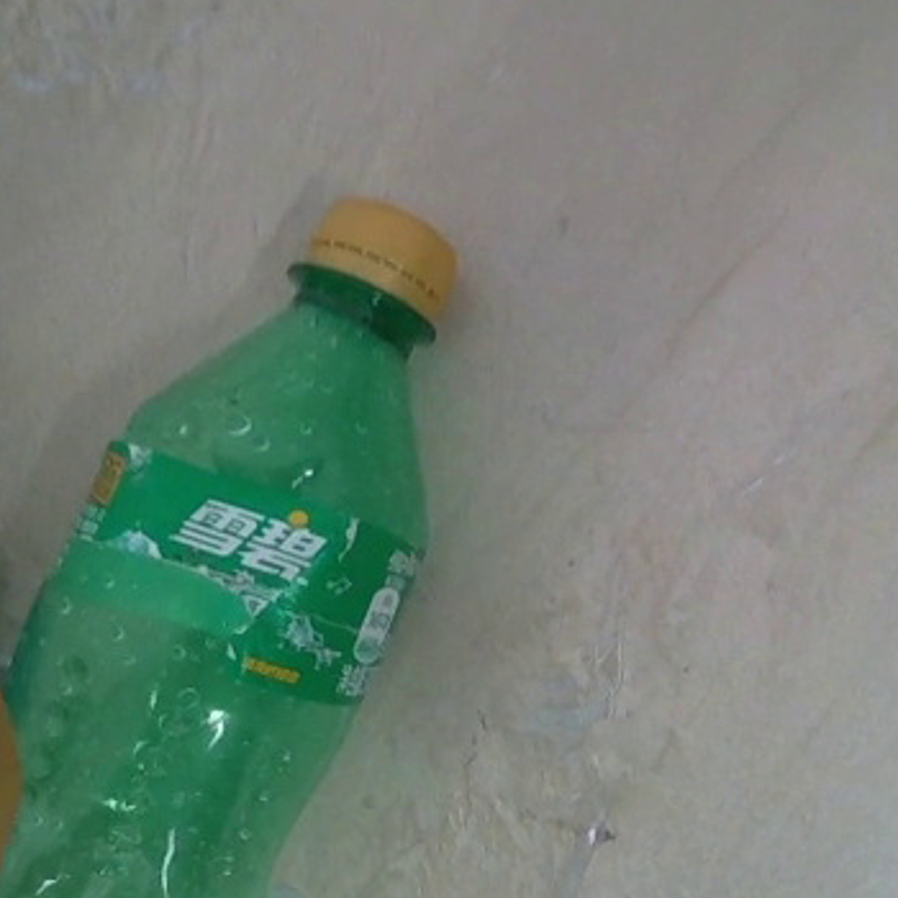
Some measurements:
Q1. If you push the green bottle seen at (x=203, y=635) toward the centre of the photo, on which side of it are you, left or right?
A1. left

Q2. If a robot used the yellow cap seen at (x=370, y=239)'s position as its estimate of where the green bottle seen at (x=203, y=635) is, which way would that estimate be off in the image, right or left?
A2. right

